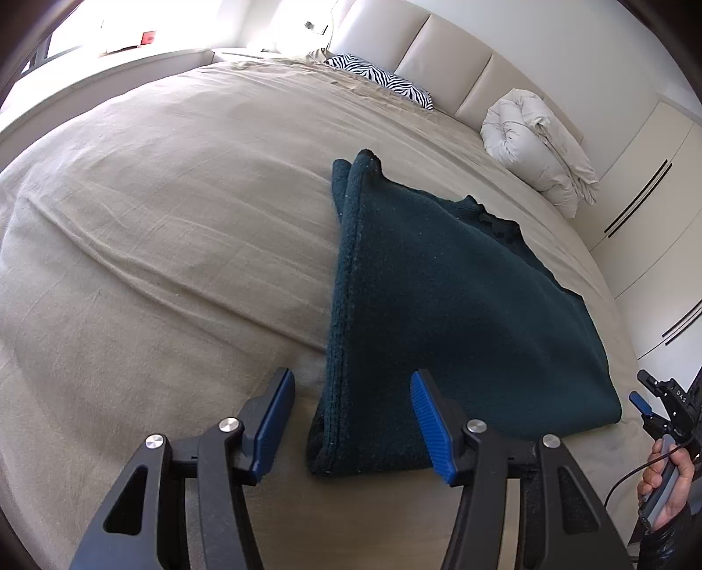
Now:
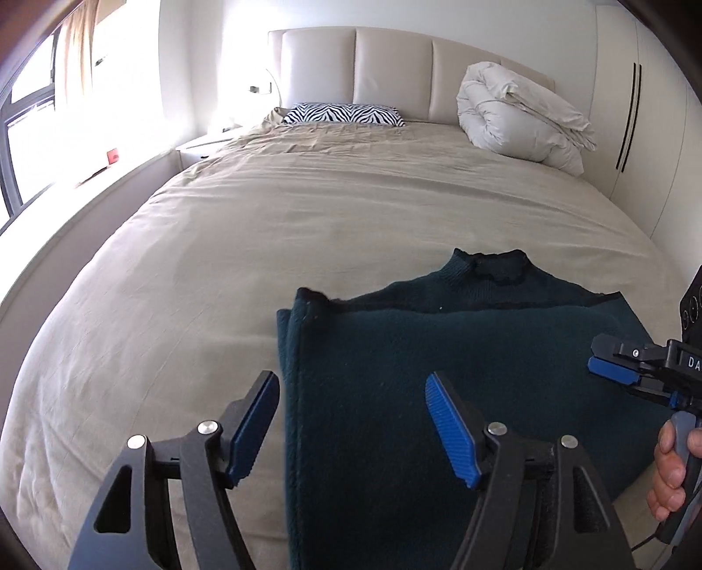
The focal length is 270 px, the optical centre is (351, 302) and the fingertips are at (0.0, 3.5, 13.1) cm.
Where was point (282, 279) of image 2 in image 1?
[329, 151]
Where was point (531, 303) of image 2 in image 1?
[517, 257]
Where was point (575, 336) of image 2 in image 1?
[551, 299]
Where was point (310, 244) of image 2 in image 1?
[354, 143]
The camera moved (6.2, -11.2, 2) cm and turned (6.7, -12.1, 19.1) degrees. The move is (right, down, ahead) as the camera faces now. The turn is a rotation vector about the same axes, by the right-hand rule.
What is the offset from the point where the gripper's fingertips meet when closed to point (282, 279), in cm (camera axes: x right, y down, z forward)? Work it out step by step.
Match in image 1: (329, 151)
Lens distortion: too large to triangulate
Depth ~ 28.6 cm
Right of the camera ~ -7.5 cm
Down from the camera ~ -2.5 cm
From the fingertips = (right, down, depth) - fingertips = (-7.5, -2.5, 28.6) - (0.0, 3.5, 13.1) = (-7.5, -6.0, 15.5) cm
Between the fingers? no
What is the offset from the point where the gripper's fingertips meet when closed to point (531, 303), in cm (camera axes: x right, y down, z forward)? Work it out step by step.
Match in image 1: (517, 257)
Lens distortion: too large to triangulate
Depth ~ 25.4 cm
Right of the camera ~ 20.1 cm
Down from the camera ~ 0.1 cm
From the fingertips = (right, down, depth) - fingertips = (20.1, 0.1, 25.4) - (0.0, 3.5, 13.1) = (20.1, -3.4, 12.3) cm
Between the fingers? no
